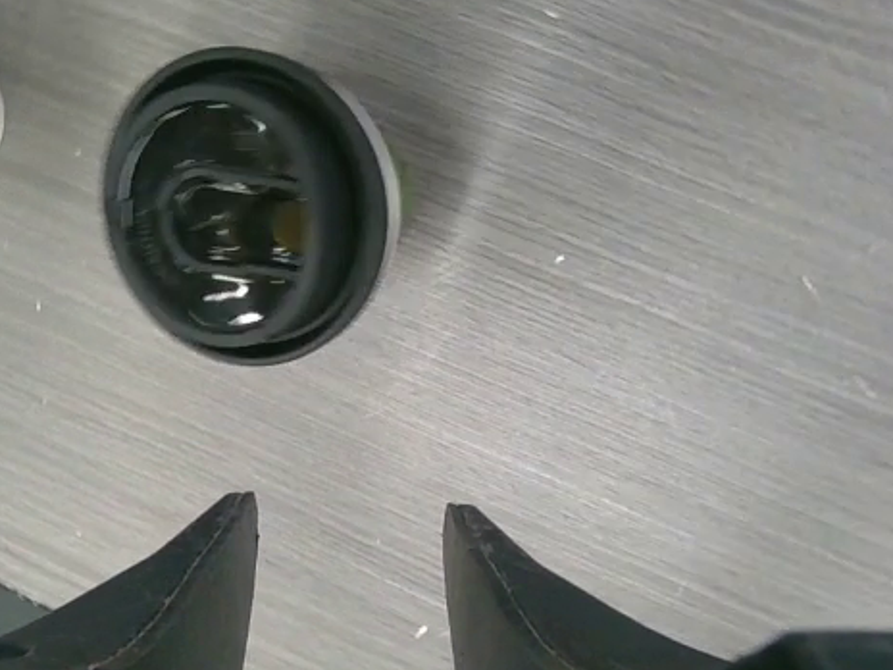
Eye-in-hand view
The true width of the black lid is eight centimetres.
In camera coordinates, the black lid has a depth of twenty-one centimetres.
